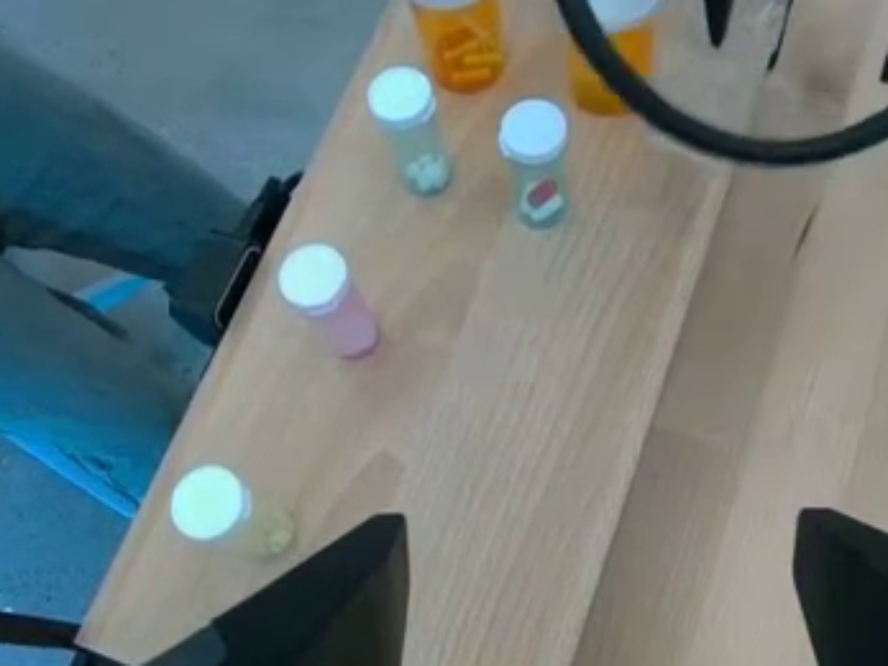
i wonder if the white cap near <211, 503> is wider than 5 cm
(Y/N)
N
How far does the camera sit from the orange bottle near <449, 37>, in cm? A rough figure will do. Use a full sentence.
Seen from the camera, the orange bottle near <449, 37> lies at a depth of 38 cm.
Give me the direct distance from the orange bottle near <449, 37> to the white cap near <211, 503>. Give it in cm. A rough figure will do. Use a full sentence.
The estimated distance from the white cap near <211, 503> to the orange bottle near <449, 37> is 23 cm.
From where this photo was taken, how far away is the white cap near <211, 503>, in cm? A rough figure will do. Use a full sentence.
The white cap near <211, 503> appears at a camera distance of 29 cm.
